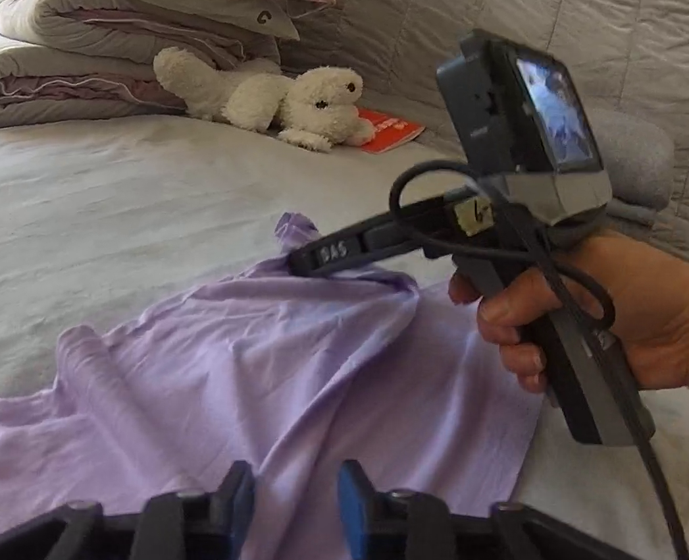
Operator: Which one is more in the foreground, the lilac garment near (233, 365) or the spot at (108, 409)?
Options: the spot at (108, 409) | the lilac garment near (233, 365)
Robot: the spot at (108, 409)
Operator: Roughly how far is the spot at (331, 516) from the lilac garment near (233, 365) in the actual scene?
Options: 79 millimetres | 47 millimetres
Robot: 79 millimetres
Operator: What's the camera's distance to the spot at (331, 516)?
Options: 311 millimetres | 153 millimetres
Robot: 153 millimetres
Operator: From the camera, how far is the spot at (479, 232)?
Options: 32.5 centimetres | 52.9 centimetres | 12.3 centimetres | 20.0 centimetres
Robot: 20.0 centimetres
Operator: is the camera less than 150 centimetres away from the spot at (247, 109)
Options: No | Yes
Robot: Yes
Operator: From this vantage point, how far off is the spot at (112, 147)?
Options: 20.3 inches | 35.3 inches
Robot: 20.3 inches
